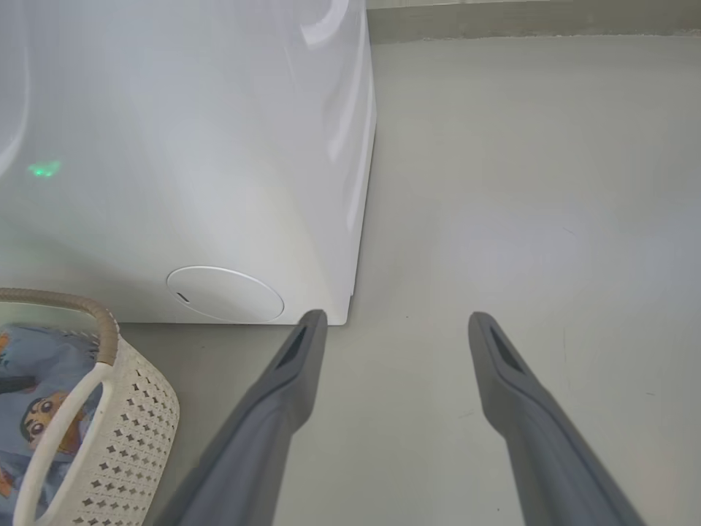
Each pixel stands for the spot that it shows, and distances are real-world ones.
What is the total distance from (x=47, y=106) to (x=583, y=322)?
1.499 feet

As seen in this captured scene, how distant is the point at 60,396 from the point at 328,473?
0.739 feet

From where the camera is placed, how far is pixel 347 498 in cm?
30.6

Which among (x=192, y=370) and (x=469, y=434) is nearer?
(x=469, y=434)

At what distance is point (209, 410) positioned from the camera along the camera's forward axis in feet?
1.231

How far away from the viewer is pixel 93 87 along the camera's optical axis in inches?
7.33

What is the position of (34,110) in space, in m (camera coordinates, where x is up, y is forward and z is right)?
(0.082, 0.204, -0.170)

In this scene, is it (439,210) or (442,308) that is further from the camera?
(439,210)

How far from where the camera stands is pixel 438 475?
303 millimetres

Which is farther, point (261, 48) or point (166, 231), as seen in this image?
point (166, 231)

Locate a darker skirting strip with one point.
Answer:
(575, 18)

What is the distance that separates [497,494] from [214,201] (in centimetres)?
31.4

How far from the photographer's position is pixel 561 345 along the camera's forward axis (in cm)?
34.9

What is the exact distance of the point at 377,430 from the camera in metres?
0.334

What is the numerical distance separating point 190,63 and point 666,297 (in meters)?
0.472

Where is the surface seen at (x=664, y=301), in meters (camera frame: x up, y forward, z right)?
(-0.042, 0.357, 0.338)

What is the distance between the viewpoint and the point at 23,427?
284 mm

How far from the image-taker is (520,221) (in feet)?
1.496
